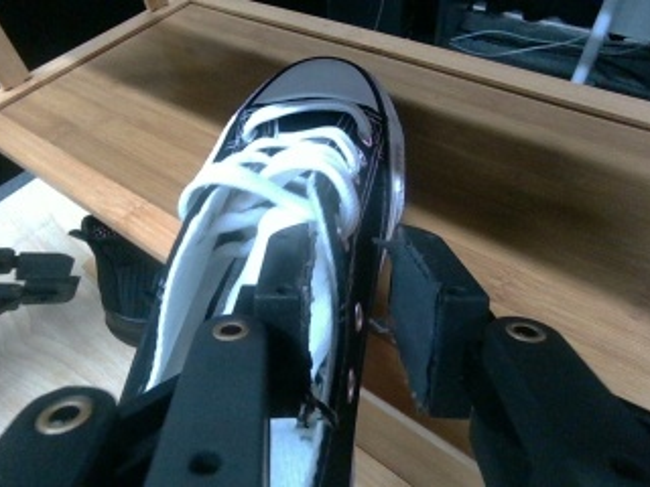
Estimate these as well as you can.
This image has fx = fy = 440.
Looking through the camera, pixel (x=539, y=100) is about 263 mm away.
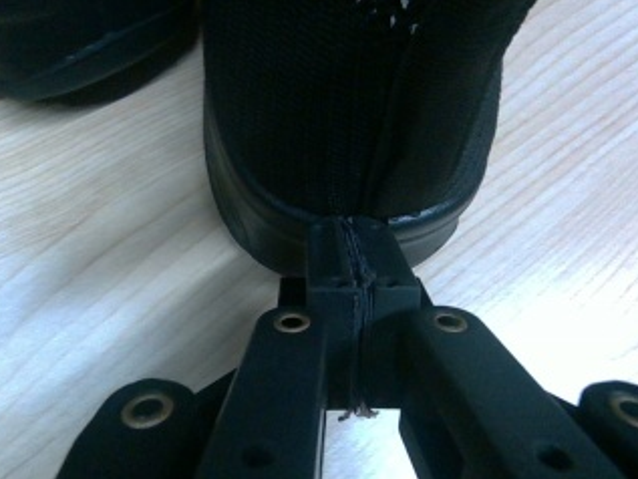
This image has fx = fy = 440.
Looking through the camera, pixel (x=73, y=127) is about 149 mm away.
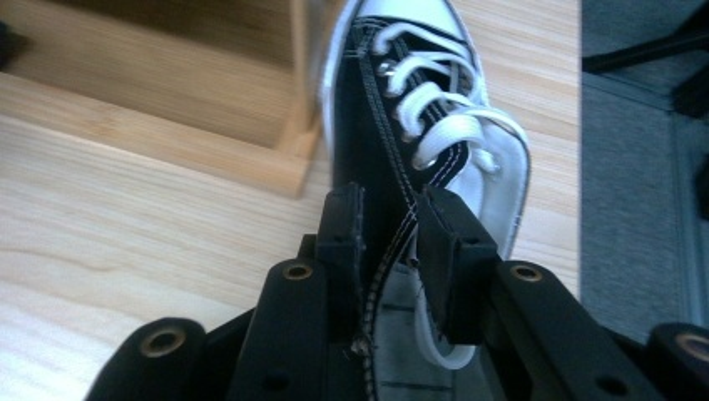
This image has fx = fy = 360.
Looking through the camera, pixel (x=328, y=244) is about 77 mm away.
